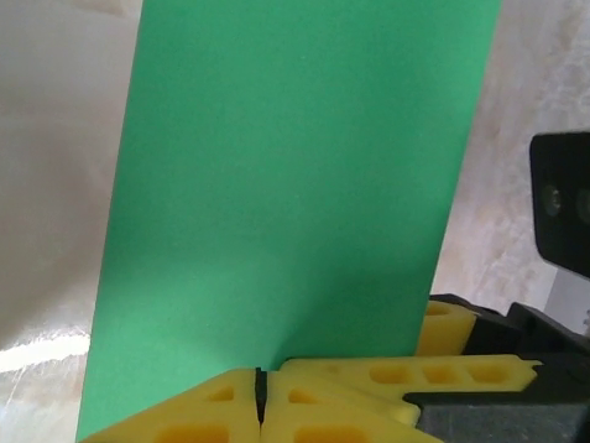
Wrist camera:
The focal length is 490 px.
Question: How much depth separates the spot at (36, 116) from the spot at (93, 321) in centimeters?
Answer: 2.0

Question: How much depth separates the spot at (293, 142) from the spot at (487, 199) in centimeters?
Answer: 18.3

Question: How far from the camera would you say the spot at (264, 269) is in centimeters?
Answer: 11.7

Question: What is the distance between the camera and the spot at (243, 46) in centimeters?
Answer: 10.2

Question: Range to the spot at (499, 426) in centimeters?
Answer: 10.6

